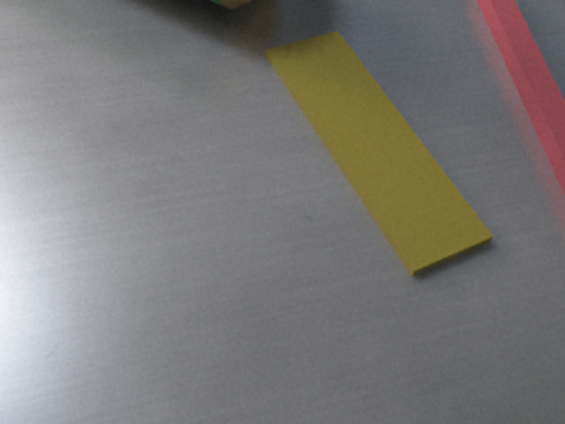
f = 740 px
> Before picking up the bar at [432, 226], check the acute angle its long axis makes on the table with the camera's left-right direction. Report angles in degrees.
63
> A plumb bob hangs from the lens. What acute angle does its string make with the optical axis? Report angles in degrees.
35
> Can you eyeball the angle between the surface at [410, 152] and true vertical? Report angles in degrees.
90
